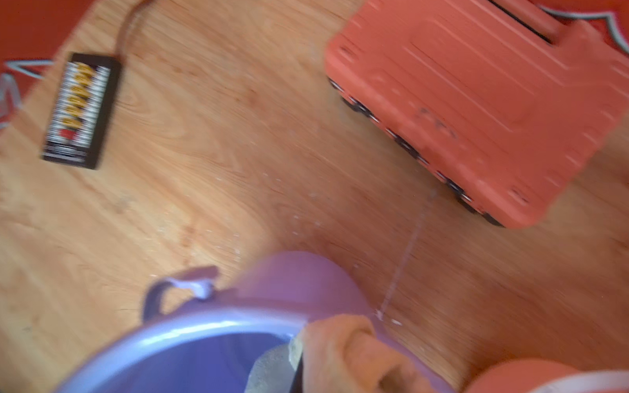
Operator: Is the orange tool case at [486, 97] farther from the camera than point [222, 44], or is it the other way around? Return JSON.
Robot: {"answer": "point [222, 44]"}
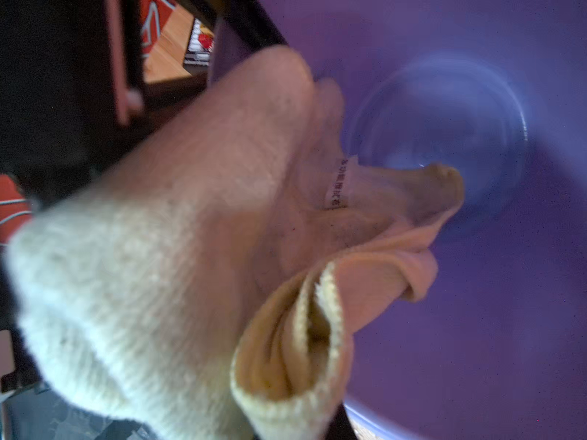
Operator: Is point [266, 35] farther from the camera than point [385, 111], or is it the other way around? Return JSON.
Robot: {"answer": "point [385, 111]"}
